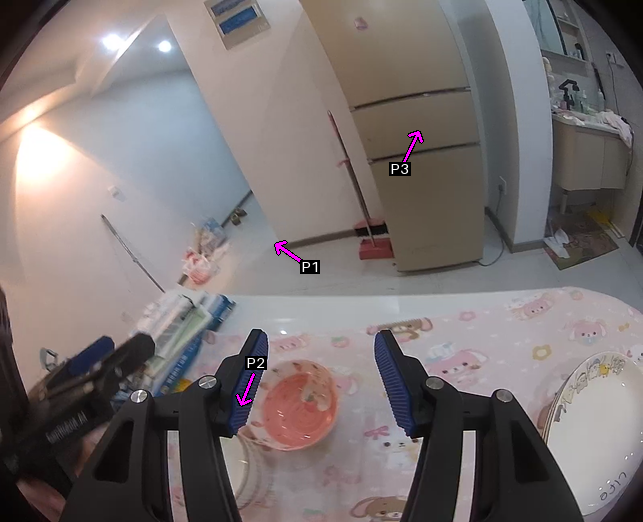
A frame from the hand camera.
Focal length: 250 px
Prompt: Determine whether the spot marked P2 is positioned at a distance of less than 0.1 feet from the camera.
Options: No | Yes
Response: No

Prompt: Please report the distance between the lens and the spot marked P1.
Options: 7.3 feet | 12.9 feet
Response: 7.3 feet

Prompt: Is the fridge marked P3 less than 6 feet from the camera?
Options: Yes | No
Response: Yes

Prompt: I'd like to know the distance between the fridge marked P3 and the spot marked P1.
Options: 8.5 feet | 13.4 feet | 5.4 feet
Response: 5.4 feet

